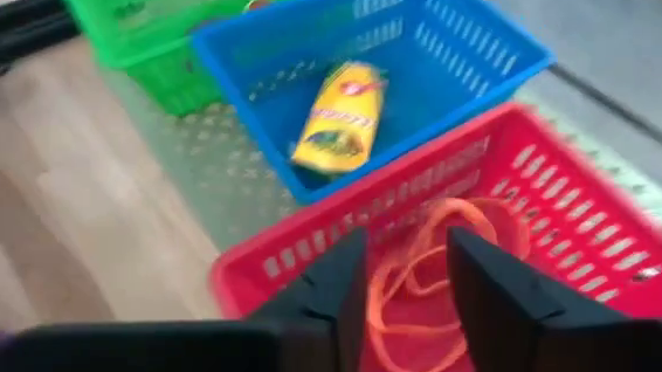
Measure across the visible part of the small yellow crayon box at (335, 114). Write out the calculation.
Physical span ≈ 3.7 cm
Edge pixels: (312, 105), (376, 132)
Apparent span = sqrt((376 - 312)^2 + (132 - 105)^2) = 69 px
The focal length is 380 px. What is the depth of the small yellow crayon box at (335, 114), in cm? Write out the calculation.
Depth = focal length * physical span / apparent span = 380 * 3.7 / 69 = 20.4 cm
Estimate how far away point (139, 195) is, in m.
0.34
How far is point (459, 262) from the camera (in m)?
0.09
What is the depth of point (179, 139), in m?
0.22
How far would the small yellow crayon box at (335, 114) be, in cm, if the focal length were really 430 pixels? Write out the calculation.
Depth = focal length * physical span / apparent span = 430 * 3.7 / 69 = 23.1 cm
